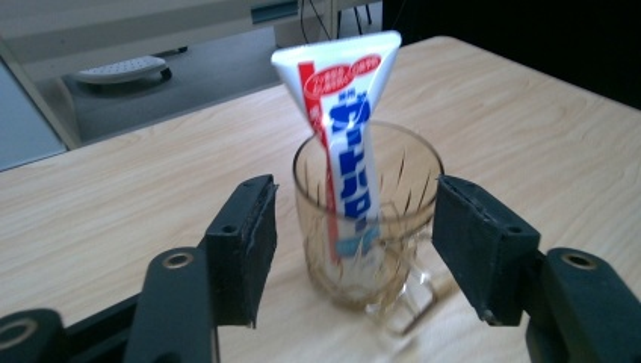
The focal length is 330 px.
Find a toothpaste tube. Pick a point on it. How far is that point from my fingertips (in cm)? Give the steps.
Where the fingertips would meet: pixel (348, 203), depth ≈ 11.4 cm
Toothpaste tube: pixel (333, 71), depth ≈ 14.8 cm
Ahead = object depth - fingertip depth = 14.8 - 11.4 = 3.4 cm
Right of the fingertips ≈ -0.4 cm
Down from the fingertips ≈ -5.7 cm
Total distance = √(ahead² + right² + down²) = √(3.4² + (-0.4)² + (-5.7)²) = 6.6 cm
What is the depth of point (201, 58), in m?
1.97
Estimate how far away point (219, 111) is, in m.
0.39
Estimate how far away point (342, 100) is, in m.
0.15
